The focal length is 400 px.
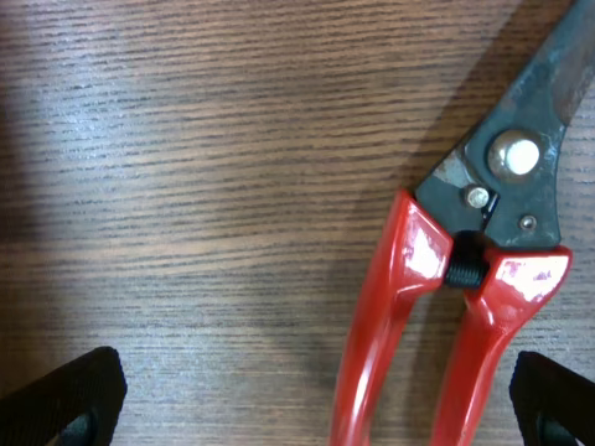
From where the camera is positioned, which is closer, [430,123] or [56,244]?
[430,123]

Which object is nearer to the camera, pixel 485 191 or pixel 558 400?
pixel 558 400

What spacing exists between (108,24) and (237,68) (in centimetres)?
3.7

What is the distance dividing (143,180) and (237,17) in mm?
54

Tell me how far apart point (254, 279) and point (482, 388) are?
0.076 m

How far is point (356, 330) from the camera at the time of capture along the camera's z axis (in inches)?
4.56

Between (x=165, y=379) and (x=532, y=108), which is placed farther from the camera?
(x=165, y=379)

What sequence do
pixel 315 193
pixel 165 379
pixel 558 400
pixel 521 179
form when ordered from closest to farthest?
pixel 558 400
pixel 521 179
pixel 315 193
pixel 165 379

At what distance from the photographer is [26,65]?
0.117 m

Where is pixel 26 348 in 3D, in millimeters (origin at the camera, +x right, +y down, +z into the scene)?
(-95, 44, 145)

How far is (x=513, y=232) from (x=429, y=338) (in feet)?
0.151

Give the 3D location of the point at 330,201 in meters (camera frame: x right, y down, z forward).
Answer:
(0.010, -0.006, 0.119)

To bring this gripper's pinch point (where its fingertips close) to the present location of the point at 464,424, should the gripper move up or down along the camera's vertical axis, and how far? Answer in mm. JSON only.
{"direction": "down", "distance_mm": 26}

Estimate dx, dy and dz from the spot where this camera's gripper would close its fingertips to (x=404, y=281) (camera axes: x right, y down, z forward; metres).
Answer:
(0.024, -0.019, 0.012)

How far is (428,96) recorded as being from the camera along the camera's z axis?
0.355 feet

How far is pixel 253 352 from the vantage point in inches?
5.37

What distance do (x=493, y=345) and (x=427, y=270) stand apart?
30 mm

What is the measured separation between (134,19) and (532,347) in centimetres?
15.5

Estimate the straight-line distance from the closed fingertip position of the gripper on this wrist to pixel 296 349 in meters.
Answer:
0.041

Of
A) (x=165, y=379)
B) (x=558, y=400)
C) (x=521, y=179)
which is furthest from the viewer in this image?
(x=165, y=379)

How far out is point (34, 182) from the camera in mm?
127

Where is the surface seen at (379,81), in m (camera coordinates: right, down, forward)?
(0.023, -0.039, 0.108)

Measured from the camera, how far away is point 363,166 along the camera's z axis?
115 millimetres

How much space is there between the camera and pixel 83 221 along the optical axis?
12.9cm

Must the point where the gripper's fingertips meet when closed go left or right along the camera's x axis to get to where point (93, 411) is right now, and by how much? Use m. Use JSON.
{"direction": "left", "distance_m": 0.047}

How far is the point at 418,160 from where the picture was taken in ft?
0.371

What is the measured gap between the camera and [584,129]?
10.6 centimetres
